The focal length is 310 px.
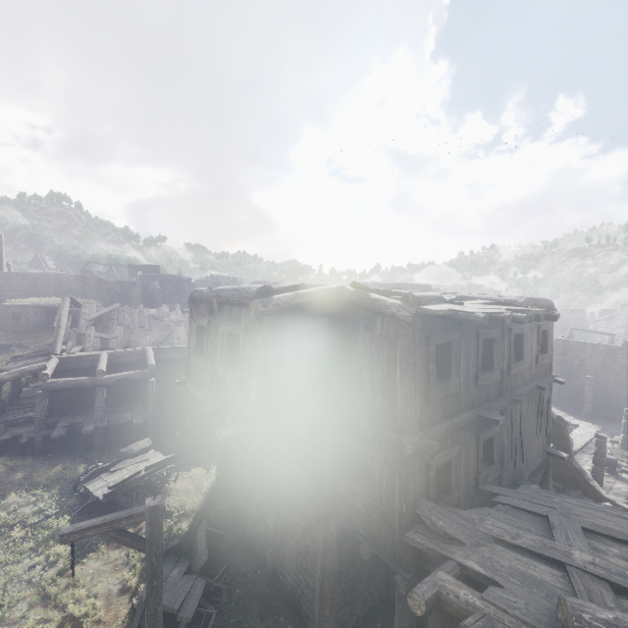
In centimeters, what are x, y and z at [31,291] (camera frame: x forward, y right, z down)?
(3938, -3538, -277)

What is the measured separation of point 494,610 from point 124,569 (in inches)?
412

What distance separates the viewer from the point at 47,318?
126 feet

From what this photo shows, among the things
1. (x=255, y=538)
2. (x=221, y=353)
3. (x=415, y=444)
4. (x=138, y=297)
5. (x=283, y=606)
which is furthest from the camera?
(x=138, y=297)

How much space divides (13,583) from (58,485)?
4046 mm

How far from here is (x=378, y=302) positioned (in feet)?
23.5

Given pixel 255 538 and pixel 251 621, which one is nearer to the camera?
pixel 251 621

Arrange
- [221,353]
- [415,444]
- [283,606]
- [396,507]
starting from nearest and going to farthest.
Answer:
1. [415,444]
2. [396,507]
3. [221,353]
4. [283,606]

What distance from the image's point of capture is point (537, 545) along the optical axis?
17.9ft

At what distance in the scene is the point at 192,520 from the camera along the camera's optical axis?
11.7m

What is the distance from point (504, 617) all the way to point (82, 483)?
45.0ft

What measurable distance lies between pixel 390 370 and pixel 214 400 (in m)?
4.64

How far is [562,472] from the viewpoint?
1639 centimetres

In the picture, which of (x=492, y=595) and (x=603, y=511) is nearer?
(x=492, y=595)

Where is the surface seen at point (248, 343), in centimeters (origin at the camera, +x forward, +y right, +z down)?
(709, -147, 68)

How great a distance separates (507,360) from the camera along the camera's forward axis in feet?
31.4

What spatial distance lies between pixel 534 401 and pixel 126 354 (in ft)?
65.5

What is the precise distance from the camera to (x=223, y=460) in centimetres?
1384

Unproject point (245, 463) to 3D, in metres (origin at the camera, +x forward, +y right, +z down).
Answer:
(11.58, -2.51, 5.52)

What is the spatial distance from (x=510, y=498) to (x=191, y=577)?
9025mm

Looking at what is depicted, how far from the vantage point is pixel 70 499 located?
11750mm

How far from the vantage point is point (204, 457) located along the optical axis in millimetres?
16125

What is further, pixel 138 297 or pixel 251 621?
pixel 138 297
